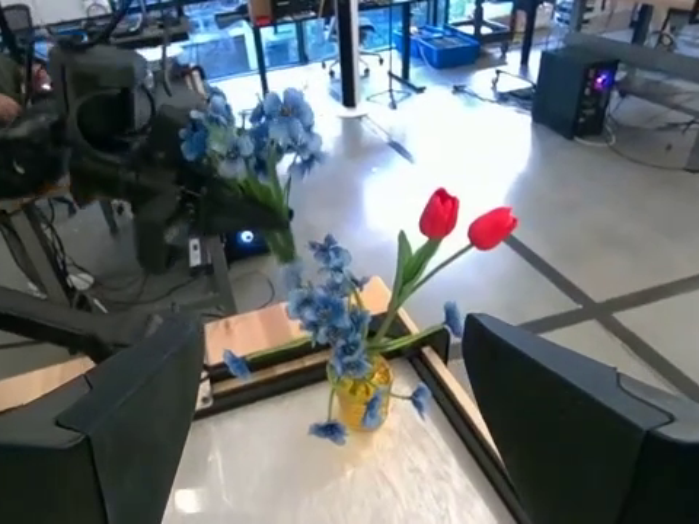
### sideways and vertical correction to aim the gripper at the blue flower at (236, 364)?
Left by 83 millimeters; down by 240 millimeters

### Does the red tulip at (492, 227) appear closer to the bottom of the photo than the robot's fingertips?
No

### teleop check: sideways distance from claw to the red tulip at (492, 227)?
Right by 169 millimeters

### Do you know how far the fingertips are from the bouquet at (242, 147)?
About 292 millimeters

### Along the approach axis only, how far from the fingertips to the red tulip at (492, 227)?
About 330 millimeters

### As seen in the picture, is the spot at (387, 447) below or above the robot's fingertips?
Below

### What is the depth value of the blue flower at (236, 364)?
About 523 millimeters

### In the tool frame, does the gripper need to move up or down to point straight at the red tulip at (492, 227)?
Down

